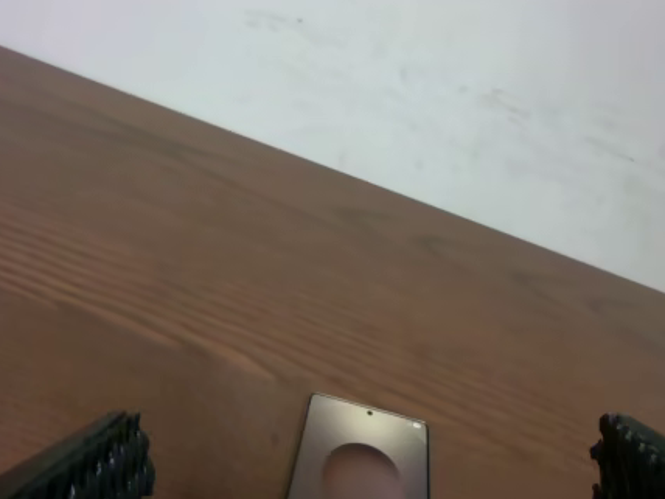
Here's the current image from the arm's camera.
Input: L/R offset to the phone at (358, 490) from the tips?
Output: left by 1.4 centimeters
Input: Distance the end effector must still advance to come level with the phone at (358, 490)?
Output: 11.9 centimeters
